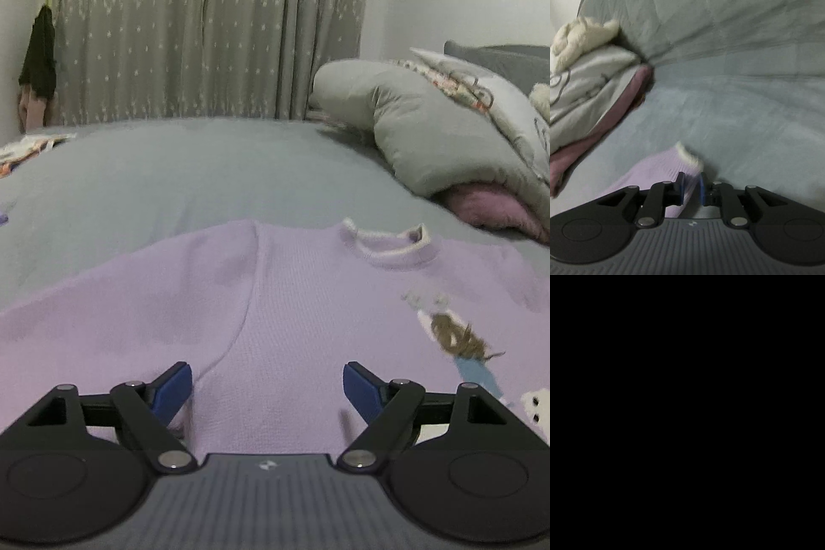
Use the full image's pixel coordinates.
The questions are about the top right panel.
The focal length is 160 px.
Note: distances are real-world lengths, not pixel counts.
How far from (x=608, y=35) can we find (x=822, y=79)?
56.6 cm

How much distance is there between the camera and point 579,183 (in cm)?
29.3

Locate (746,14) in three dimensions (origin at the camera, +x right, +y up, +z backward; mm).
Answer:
(102, 221, -202)

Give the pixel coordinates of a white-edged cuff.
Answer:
(689,156)

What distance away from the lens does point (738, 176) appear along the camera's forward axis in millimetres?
167

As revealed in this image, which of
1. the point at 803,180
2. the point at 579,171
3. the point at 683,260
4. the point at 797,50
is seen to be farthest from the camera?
the point at 579,171

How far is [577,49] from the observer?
31.3 cm

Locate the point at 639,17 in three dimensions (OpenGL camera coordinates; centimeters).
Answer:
(-13.8, 33.5, -33.1)

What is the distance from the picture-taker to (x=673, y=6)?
26.7 centimetres

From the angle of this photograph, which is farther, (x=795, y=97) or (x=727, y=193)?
(x=795, y=97)

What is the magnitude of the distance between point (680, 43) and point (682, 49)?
0.056ft

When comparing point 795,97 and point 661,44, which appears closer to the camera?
point 795,97

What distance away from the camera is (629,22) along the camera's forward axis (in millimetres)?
359

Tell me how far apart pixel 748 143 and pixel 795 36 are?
7.95 inches

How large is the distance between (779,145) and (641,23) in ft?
1.465

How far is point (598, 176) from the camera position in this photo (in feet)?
0.912

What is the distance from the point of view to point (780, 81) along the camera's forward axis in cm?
22.6

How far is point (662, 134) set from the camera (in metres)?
0.278
